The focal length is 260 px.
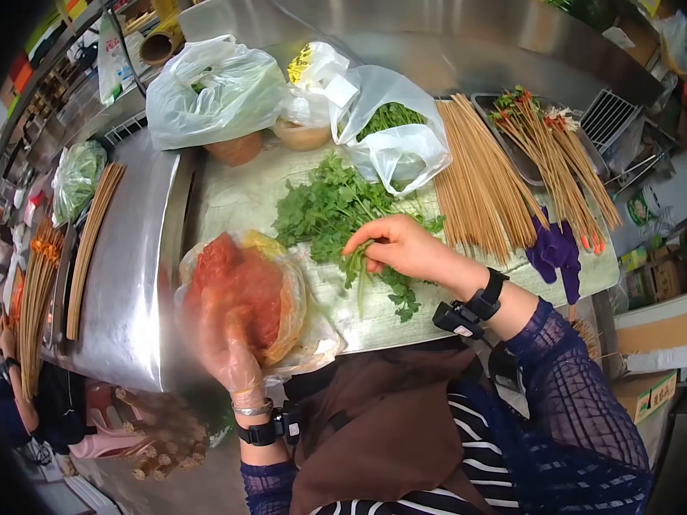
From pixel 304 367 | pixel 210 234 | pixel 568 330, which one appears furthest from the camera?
pixel 210 234

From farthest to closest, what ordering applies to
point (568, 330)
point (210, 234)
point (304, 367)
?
1. point (210, 234)
2. point (304, 367)
3. point (568, 330)

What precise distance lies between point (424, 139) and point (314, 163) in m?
0.23

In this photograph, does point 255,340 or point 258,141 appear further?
point 258,141

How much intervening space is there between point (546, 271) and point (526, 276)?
0.141 ft

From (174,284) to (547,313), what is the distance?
21.10 inches

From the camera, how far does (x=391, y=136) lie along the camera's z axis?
1.303 feet

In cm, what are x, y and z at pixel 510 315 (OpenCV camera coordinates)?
(19.2, 6.7, 25.5)

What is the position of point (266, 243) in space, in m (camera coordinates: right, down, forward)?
(-0.114, -0.020, 0.377)

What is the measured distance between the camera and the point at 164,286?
34.4cm

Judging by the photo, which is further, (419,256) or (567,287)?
(567,287)

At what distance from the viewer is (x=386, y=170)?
1.398 feet

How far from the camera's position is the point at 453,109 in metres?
0.52

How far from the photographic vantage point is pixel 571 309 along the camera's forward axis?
1.170 ft

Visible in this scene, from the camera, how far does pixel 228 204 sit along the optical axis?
0.49m

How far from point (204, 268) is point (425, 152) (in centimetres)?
39.1

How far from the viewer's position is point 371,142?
0.41m

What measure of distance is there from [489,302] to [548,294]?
24.7 cm

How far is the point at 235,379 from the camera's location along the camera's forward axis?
0.27 meters

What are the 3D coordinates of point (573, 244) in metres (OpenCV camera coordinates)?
(0.453, -0.029, 0.374)

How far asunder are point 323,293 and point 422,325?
16.5 centimetres

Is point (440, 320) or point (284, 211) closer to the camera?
point (440, 320)

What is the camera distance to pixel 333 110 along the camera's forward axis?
40.4 cm
